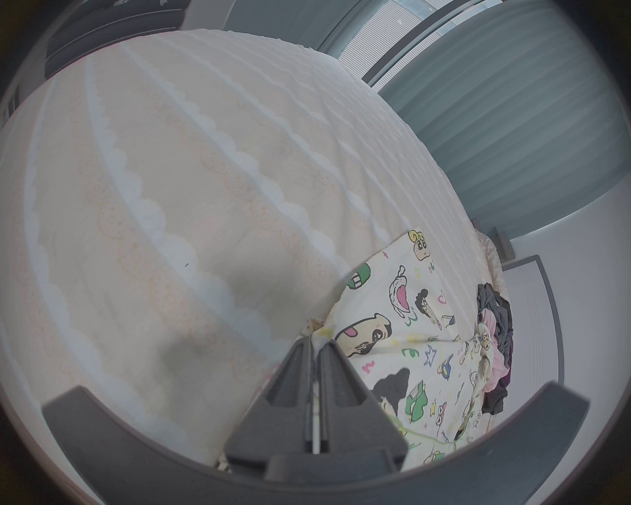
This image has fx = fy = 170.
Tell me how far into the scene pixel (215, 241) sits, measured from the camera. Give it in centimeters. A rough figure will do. 9 cm
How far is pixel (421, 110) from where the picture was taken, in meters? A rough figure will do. 0.86 m
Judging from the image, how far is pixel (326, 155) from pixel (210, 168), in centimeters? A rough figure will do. 13 cm
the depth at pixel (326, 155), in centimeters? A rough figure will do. 18 cm
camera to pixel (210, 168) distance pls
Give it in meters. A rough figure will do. 0.10 m
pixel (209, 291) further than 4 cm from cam yes
